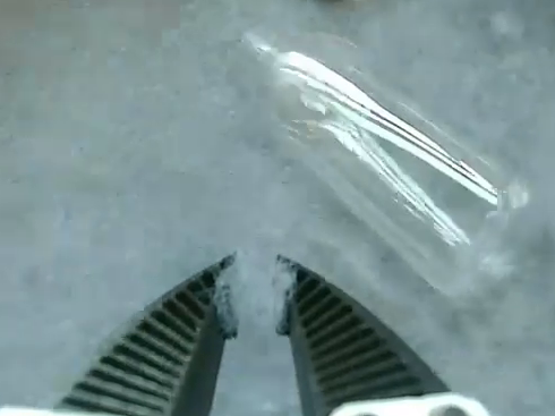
Report the depth value at point (309, 325). Use centimetres. A rough figure will do. Don't use digits. Answer: eleven centimetres
Depth estimate for point (52, 151), please. Use centimetres. A rough figure will do. Don't use digits. Answer: twenty-eight centimetres
Estimate the camera's range to point (532, 325). Use centimetres. A rough figure will do. Don't use digits. Answer: sixteen centimetres
Tell me how far into the scene point (329, 361) sits, measured from the camera. Use centimetres. A rough figure will do. Don't use digits. Answer: ten centimetres
If I'm looking through this camera, how far away is point (254, 345)? Use centimetres. A rough figure will do. Don't use digits. Answer: twenty centimetres
